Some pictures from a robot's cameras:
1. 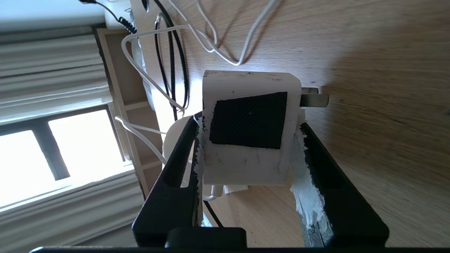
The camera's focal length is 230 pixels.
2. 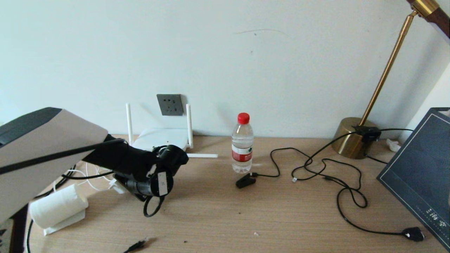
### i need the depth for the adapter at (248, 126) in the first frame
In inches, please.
4.4 in

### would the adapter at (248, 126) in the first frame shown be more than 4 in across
No

